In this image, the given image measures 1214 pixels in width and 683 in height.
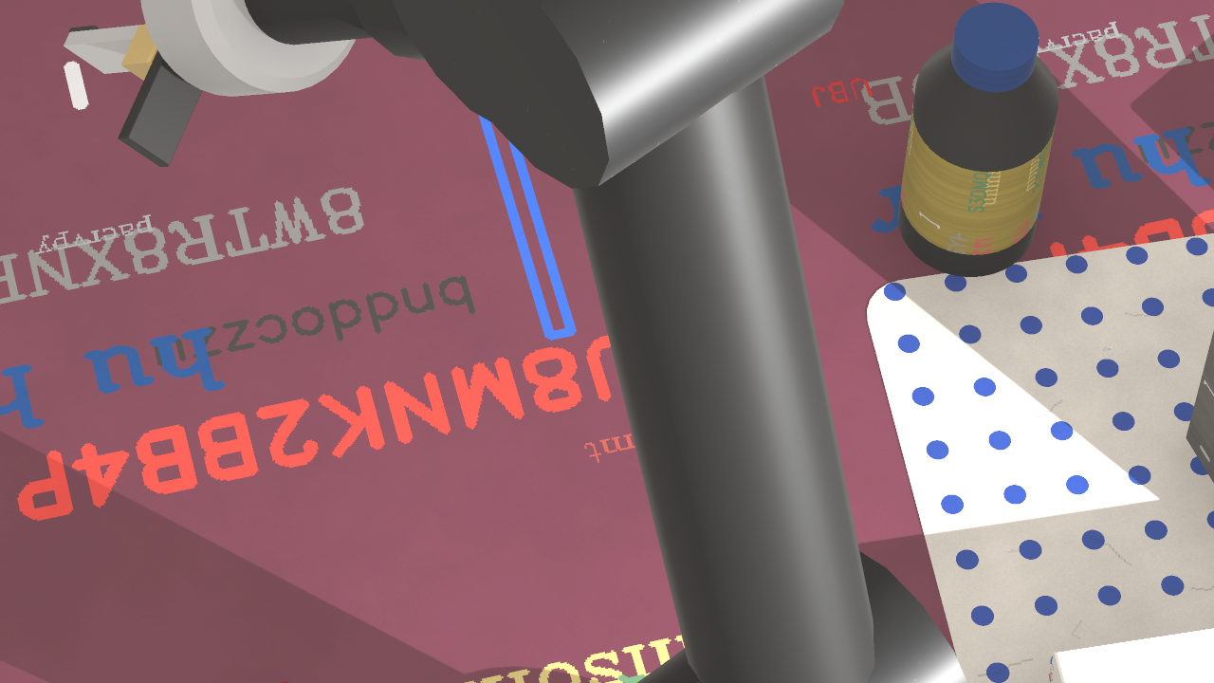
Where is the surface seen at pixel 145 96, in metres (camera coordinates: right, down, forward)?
(-0.152, -0.081, 1.433)

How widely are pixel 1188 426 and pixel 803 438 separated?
370 millimetres

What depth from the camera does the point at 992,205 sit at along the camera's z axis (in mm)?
1583

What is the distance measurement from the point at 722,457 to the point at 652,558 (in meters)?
0.324

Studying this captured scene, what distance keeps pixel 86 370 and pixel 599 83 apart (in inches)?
20.57

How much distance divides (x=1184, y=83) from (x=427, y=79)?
290 mm

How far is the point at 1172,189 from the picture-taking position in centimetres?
164.6

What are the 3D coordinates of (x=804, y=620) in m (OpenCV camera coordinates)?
(0.058, 0.082, 1.285)

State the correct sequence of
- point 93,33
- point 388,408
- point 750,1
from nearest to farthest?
point 750,1, point 93,33, point 388,408

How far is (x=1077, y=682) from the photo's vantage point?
1.490 m

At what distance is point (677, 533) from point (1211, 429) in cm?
35.2

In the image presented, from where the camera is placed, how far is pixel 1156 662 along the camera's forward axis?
1.495m

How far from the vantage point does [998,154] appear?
5.104ft

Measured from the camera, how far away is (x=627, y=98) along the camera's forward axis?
1.116 metres

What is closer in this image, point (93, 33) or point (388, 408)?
point (93, 33)

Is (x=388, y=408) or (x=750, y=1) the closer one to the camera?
(x=750, y=1)

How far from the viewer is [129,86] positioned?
1.661 metres

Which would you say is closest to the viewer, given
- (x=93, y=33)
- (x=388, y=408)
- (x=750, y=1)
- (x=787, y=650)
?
(x=750, y=1)

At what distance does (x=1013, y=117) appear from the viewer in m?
1.550

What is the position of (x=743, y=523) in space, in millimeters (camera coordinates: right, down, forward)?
(39, 52, 1253)

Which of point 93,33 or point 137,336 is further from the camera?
point 137,336

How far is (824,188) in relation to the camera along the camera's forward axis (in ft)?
5.390

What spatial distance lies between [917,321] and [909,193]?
0.048 m
